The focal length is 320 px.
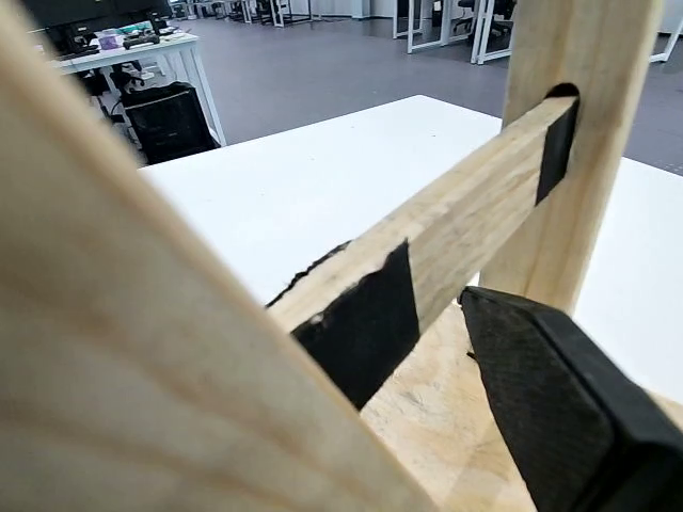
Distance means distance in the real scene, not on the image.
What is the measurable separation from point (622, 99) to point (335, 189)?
1.012ft

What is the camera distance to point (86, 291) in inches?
1.21

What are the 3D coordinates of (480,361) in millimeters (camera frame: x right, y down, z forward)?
(38, 23, 87)

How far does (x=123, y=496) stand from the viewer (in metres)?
0.036

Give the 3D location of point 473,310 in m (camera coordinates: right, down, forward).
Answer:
(0.038, 0.010, 0.091)

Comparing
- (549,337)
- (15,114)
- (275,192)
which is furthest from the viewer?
(275,192)

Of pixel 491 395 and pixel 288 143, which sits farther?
pixel 288 143

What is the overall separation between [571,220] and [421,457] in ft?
0.417

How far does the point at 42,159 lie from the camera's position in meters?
0.029

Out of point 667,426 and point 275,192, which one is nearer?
point 667,426

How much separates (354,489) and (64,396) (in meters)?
0.051

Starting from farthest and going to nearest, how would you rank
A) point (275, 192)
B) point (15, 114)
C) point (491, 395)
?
point (275, 192)
point (491, 395)
point (15, 114)

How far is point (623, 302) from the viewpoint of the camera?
0.726 ft

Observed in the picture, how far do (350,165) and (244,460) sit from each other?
1.382 ft

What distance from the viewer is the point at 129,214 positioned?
32mm

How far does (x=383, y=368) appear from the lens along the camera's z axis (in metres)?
0.070

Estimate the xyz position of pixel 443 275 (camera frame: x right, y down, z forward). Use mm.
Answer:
(25, 0, 75)

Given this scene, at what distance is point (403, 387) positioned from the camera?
189mm

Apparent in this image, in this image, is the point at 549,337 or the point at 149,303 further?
the point at 549,337

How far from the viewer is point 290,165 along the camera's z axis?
44.9 centimetres

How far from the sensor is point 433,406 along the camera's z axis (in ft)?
0.587

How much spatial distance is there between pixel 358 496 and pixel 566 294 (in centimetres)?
12.2

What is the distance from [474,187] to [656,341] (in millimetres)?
214
